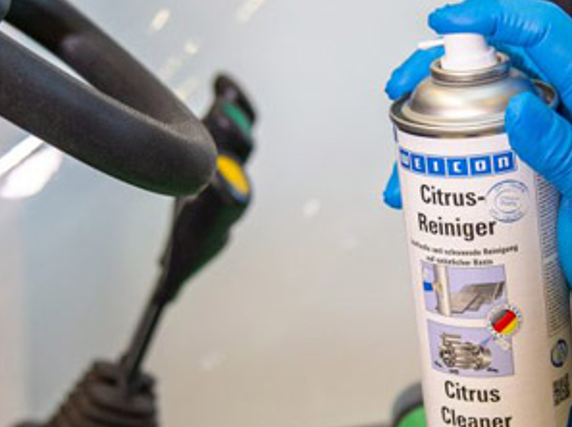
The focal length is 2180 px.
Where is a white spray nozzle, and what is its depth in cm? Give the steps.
Position in the image: (465, 50)
Edge pixels: (418, 45), (497, 56)
Apparent span = √((497 − 418)² + (56 − 45)²) = 80 px
Real span ≈ 4.0 cm
Distance = focal length × real span / apparent span = 2180 × 4.0 / 80 = 109.0 cm
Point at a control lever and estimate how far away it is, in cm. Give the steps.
Position in the image: (201, 214)
Edge pixels: (131, 383), (247, 99)
Apparent span = √((247 − 131)² + (383 − 99)²) = 307 px
Real span ≈ 21.0 cm
Distance = focal length × real span / apparent span = 2180 × 21.0 / 307 = 149.1 cm
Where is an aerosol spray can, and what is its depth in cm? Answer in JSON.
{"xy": [484, 277], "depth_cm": 108.4}
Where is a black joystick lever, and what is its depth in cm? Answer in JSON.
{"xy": [122, 395], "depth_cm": 148.5}
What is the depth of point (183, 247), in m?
1.49
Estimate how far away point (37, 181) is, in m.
1.86
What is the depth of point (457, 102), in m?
1.07
